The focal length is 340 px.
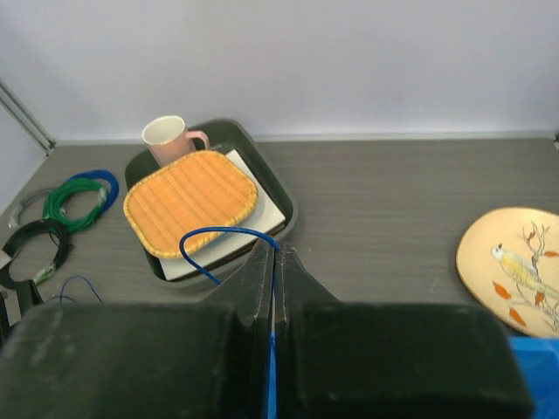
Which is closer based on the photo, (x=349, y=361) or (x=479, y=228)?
(x=349, y=361)

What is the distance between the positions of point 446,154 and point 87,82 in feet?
2.47

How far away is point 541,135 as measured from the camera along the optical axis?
2.090ft

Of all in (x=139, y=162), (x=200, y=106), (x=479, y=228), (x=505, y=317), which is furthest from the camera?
(x=200, y=106)

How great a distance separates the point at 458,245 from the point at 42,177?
87.3 cm

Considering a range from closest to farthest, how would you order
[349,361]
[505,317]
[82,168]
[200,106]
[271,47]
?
[349,361]
[505,317]
[271,47]
[200,106]
[82,168]

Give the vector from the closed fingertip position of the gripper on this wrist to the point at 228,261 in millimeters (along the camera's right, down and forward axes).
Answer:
(-80, 65, 394)

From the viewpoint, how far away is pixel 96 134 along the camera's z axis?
85.3 centimetres

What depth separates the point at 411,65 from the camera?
0.59 meters

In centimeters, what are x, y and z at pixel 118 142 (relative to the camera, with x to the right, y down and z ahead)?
(-39.4, -16.1, 82.5)

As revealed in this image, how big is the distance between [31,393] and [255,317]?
0.04 meters

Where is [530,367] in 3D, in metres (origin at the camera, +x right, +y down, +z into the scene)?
(0.253, 0.161, 0.343)

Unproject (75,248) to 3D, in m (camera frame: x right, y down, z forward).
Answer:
(-0.384, 0.073, 0.635)

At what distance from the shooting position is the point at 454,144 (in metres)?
0.65

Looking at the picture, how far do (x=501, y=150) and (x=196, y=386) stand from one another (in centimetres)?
73.4

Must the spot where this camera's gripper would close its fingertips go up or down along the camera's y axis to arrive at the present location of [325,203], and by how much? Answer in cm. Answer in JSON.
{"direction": "up", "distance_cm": 2.7}

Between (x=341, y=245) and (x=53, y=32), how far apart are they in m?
0.68

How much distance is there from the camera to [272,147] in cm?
72.4

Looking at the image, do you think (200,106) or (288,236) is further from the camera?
(200,106)

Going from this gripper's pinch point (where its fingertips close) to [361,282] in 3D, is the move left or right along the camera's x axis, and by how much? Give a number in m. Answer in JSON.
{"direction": "right", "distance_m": 0.122}

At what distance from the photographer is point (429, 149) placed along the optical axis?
65.1cm

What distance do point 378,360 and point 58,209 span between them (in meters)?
0.80

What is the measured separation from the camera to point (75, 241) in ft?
2.12

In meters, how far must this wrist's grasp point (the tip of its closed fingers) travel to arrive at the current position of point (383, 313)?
0.12

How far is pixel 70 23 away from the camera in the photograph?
63.4 centimetres

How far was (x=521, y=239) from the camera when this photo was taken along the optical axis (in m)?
0.50
